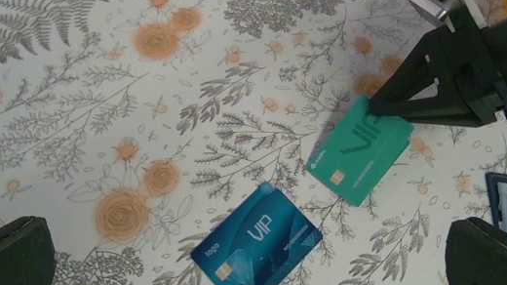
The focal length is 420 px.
(1) Robot, is the teal-green card seen at 351,162 under 10 cm from your finger tips? Reply YES or NO.
Solution: NO
(2) From the wrist camera, does the blue VIP card seen at 262,240 show up left or right of the gripper?
Solution: right
(3) How much reach is still needed along the approach axis to get level with the blue VIP card seen at 262,240?
Solution: 17.3 cm
